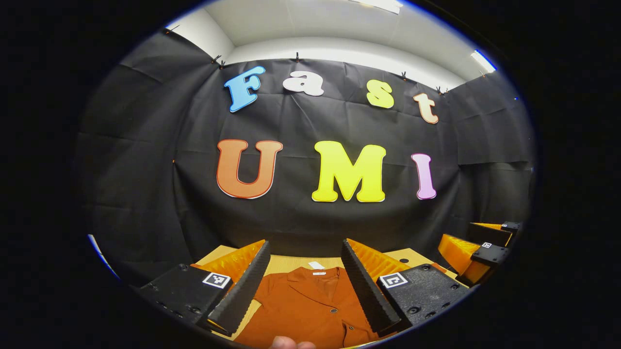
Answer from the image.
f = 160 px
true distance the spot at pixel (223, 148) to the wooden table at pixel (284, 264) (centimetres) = 69
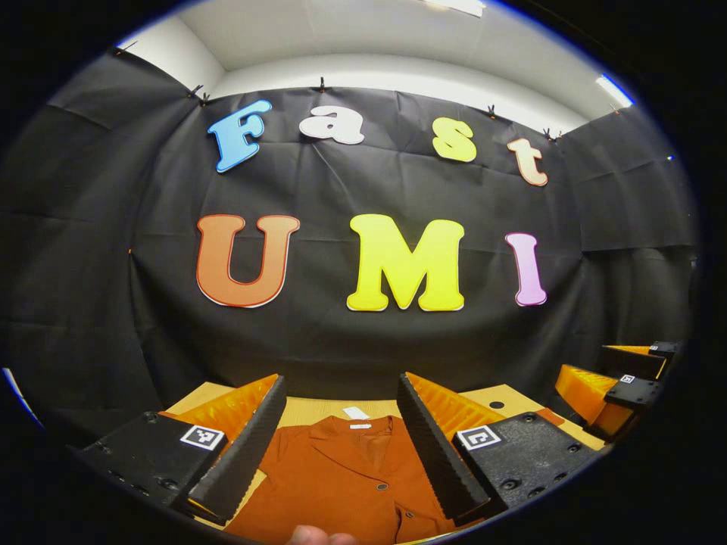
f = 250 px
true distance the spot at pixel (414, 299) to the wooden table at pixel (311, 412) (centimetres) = 48
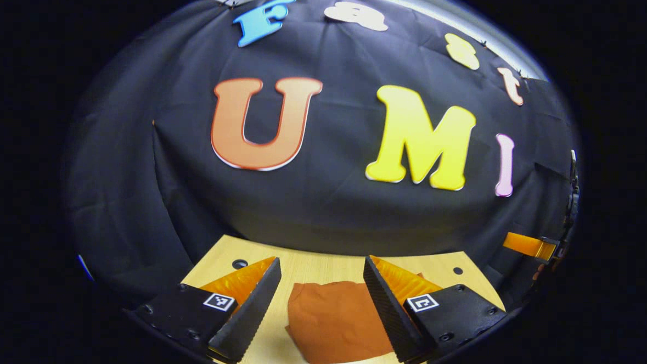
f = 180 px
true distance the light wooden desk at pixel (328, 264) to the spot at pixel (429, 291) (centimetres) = 52
